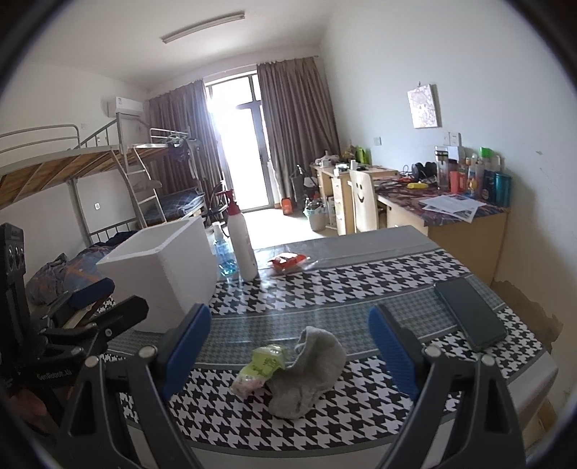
closest to lens, the spot at (329, 214) or the spot at (245, 338): the spot at (245, 338)
closest to lens, the spot at (355, 317) or the spot at (349, 112): the spot at (355, 317)
closest to lens, the spot at (227, 184) or the spot at (138, 344): the spot at (138, 344)
range to the spot at (466, 292): 28 cm
estimated 3D distance, the spot at (466, 292) to the spot at (355, 317): 21 cm
